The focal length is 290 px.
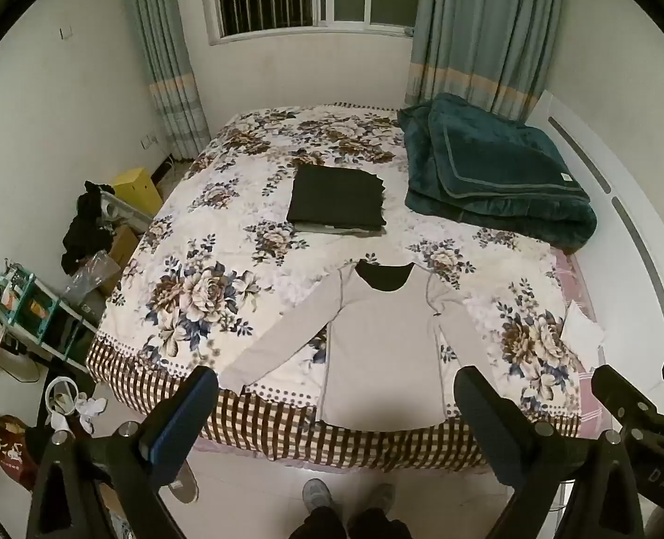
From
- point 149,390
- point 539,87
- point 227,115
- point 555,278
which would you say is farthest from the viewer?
point 227,115

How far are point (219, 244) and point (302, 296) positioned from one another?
0.343 meters

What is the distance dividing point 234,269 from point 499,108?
1892mm

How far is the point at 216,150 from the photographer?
131.3 centimetres

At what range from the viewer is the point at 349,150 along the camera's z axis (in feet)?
4.246

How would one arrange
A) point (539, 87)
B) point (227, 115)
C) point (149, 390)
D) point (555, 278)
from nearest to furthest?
point (149, 390), point (555, 278), point (539, 87), point (227, 115)

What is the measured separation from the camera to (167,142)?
6.658ft

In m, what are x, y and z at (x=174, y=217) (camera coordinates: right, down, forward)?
(-0.614, -0.211, 0.991)

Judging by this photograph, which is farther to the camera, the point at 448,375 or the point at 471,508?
the point at 471,508

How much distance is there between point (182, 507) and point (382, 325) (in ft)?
4.376

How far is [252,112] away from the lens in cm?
157.8

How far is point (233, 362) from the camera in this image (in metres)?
0.631

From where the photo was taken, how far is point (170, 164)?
2164mm

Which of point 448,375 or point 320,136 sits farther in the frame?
point 320,136

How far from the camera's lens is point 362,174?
0.994m

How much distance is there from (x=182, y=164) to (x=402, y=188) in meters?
2.046

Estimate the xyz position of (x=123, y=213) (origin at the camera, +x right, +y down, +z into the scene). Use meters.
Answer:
(-1.251, -0.360, 1.378)

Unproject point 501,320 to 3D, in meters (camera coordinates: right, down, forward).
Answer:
(0.483, 0.141, 0.709)

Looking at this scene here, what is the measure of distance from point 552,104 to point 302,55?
1.617 m

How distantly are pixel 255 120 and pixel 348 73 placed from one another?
2.309ft

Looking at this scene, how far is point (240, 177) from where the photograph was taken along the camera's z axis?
1.151m

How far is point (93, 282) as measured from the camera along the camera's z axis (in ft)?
3.825
